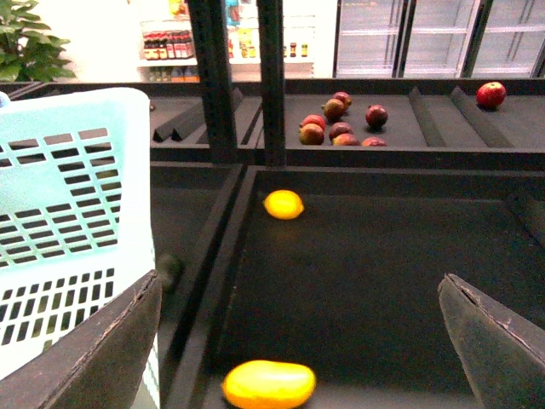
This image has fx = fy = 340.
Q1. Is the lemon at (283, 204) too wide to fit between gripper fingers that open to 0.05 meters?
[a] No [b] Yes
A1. [b] Yes

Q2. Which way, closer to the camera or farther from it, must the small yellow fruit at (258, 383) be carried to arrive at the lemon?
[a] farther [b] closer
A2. [a] farther

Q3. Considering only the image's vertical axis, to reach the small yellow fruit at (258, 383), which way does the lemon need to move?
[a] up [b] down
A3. [b] down

